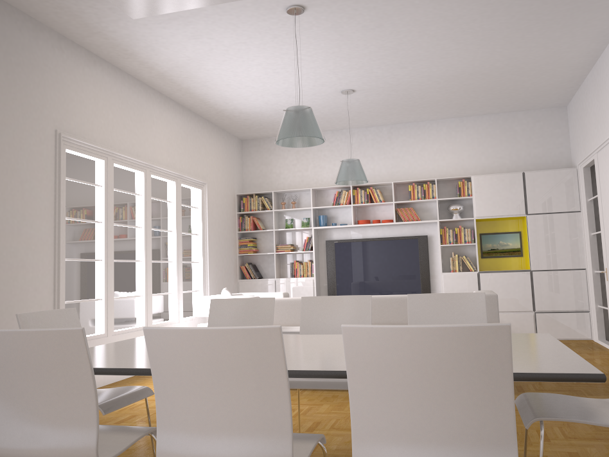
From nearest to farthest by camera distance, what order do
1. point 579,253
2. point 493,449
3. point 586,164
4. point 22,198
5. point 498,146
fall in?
point 493,449, point 22,198, point 586,164, point 579,253, point 498,146

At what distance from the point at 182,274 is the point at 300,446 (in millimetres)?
6020

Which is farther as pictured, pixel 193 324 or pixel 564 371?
pixel 193 324

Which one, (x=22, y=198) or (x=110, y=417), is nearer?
(x=110, y=417)

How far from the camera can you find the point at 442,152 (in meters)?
9.25

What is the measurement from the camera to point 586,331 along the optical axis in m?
8.18

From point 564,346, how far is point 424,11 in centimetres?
381

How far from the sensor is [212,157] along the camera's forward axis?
8.89 metres

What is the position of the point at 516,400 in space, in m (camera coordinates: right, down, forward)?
(0.99, 0.80, 2.70)

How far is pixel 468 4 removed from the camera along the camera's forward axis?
5.23 metres

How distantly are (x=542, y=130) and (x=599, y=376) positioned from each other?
25.5 feet

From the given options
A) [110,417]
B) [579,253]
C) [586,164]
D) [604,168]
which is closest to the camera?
[110,417]

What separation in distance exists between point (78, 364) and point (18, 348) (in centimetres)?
22

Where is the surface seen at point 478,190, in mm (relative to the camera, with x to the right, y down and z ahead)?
(2652, -578, 8688)

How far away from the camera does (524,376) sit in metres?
1.94

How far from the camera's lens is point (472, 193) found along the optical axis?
873cm

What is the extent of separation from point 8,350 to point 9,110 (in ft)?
11.5

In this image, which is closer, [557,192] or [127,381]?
[127,381]

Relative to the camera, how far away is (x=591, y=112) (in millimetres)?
7329

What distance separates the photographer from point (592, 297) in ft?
26.1

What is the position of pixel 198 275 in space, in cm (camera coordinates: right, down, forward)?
(-154, 68, 831)

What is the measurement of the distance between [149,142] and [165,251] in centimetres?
142

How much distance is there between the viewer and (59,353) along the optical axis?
6.38 ft
